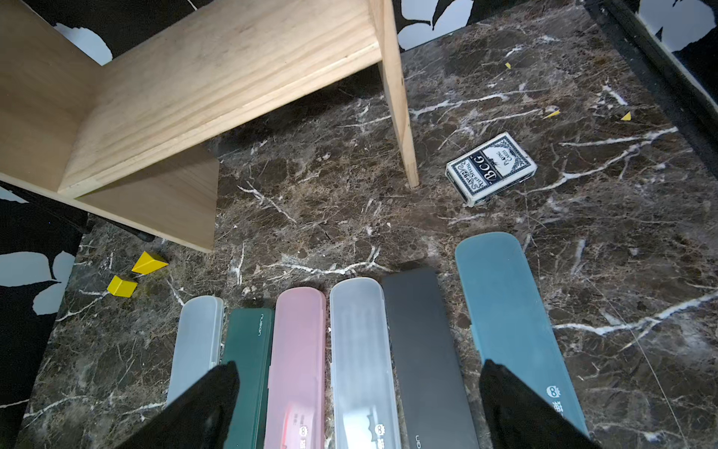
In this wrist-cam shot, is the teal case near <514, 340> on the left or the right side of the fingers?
right
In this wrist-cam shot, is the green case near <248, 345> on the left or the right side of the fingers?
left
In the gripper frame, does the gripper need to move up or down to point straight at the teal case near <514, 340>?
down
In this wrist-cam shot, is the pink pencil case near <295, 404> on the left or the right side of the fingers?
left
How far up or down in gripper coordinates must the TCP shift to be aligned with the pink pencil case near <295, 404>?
23.7 cm down
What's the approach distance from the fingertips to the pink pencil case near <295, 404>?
13.0 cm
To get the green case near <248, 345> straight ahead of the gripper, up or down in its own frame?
down
